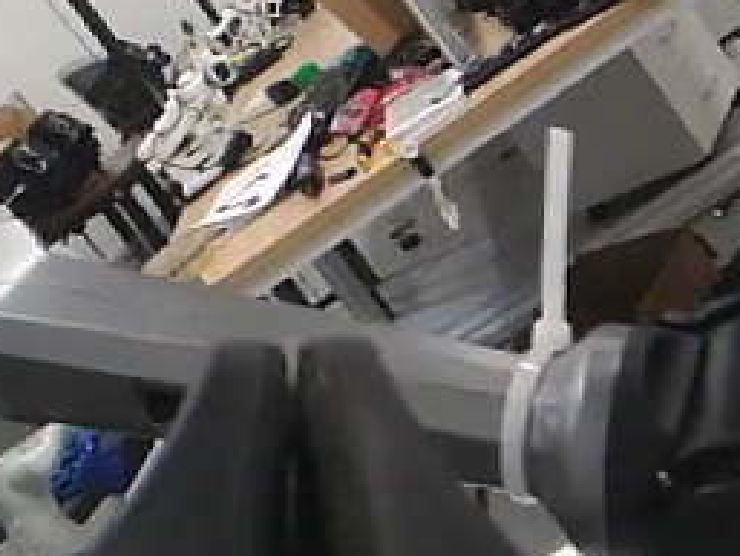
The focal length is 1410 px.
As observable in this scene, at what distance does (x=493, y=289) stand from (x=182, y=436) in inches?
133.91

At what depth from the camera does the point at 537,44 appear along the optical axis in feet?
6.286

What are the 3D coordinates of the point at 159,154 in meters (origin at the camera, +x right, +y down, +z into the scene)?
(-0.407, -0.236, 2.711)

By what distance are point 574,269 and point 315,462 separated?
2.516 m

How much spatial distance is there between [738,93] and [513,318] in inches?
33.20

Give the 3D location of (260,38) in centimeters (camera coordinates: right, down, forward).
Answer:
(-26.2, -57.2, 335.3)

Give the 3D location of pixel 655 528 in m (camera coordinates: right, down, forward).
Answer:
(0.062, 0.054, 0.328)

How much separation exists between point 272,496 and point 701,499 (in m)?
0.233

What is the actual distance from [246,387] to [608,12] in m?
1.799

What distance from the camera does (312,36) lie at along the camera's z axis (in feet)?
10.868

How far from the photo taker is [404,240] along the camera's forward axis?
396.9cm

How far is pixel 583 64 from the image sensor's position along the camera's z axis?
1.871m

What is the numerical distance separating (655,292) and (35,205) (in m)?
1.288

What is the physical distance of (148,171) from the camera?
2.762 meters

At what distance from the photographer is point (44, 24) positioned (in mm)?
5289

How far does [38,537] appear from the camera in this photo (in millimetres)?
2713

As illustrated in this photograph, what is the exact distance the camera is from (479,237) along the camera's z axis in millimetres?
3834

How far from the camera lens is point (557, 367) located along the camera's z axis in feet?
1.168
